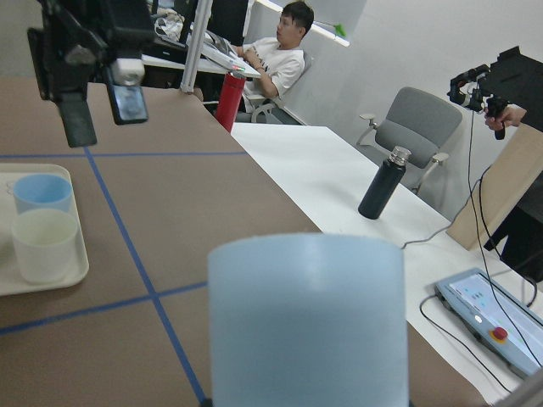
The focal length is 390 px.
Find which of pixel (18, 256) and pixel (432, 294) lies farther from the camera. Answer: pixel (432, 294)
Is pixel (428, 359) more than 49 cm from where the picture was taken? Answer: yes
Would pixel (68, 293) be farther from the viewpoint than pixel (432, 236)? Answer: no
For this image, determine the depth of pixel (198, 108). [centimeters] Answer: 116.1 cm
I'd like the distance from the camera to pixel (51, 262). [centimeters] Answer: 52.2 cm
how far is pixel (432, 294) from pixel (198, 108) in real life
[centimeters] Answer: 81.4 cm
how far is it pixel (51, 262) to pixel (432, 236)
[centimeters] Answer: 103.1 cm
